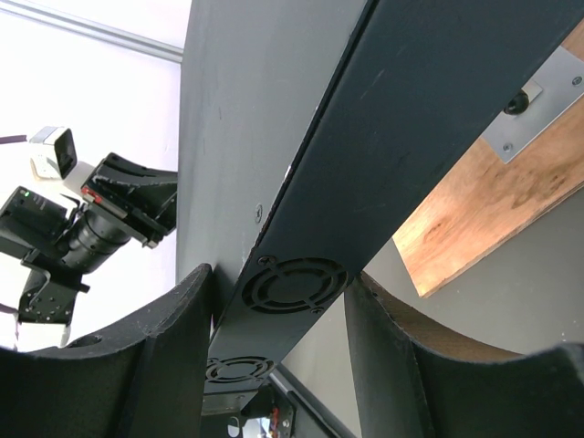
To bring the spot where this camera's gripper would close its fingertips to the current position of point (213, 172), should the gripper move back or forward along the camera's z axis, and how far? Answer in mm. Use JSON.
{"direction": "forward", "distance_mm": 24}

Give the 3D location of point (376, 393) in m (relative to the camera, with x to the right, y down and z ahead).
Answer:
(0.022, 0.046, 0.095)

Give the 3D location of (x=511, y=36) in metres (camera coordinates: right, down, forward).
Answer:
(0.041, -0.034, 0.065)

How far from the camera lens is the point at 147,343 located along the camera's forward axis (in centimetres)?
7.3

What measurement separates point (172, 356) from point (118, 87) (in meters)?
0.957

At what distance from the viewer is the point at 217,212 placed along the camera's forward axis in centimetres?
15.4

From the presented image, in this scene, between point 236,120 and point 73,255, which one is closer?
point 236,120

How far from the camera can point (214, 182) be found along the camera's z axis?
0.165 meters

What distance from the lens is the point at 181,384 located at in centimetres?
9.1

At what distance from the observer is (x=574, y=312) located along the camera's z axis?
29.9 centimetres

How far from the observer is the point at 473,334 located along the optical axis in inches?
14.93

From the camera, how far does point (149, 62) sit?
896 millimetres

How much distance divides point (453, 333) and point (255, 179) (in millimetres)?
66

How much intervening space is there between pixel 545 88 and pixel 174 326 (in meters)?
0.385

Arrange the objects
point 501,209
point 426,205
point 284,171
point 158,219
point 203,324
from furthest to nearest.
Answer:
1. point 426,205
2. point 158,219
3. point 501,209
4. point 203,324
5. point 284,171

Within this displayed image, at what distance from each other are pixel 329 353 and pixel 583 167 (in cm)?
45.3

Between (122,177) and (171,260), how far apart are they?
0.632m

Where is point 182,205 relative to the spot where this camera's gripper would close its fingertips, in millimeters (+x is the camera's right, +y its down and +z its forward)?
(-82, -33, 133)

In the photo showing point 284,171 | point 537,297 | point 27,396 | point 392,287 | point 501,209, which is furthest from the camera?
point 392,287

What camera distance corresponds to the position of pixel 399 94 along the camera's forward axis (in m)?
0.071

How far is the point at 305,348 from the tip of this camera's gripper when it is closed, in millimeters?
585

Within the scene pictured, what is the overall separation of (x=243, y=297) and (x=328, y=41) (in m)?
0.085

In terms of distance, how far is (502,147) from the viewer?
35.9 cm

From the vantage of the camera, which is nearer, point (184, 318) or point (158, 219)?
point (184, 318)

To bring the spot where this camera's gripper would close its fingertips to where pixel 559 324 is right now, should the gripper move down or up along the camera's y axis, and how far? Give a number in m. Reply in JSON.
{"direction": "down", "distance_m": 0.069}

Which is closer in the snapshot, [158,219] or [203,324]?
[203,324]

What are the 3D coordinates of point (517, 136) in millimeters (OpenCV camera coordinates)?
(220, -84, 345)
